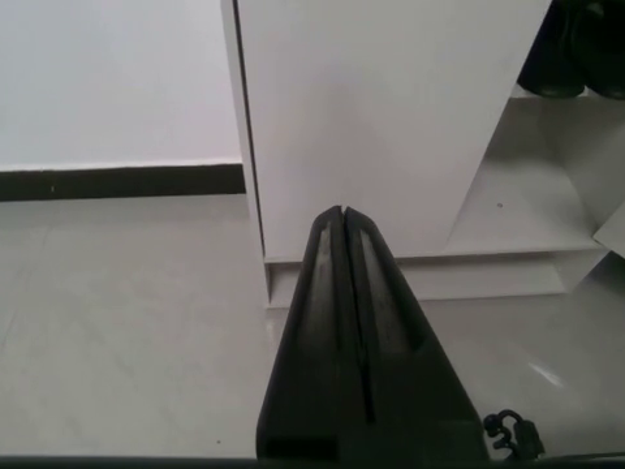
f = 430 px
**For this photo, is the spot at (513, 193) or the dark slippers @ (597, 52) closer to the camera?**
The dark slippers @ (597, 52) is closer.

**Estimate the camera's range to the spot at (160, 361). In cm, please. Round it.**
Maybe 53 cm.

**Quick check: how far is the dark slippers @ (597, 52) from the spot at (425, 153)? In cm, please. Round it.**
That's roughly 21 cm.

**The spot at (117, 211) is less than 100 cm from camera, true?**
yep

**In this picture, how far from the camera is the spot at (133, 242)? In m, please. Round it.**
I'd say 0.62 m.

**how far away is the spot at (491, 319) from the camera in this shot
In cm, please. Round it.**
The depth is 58 cm.

